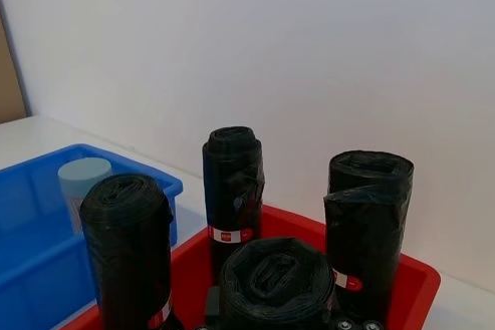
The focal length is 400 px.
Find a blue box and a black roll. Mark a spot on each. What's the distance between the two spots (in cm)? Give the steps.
Blue box: pixel (16, 275), depth ~ 27.4 cm
Black roll: pixel (366, 201), depth ~ 21.0 cm
Offset across the image ~ 23.4 cm
Depth offset = 27.4 - 21.0 = 6.4 cm
Distance = sqrt(offset across the image**2 + depth offset**2) = sqrt(23.4**2 + 6.4**2) = 24.3 cm
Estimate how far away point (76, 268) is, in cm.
32.0
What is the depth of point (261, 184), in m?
0.274
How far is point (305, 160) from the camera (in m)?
0.441
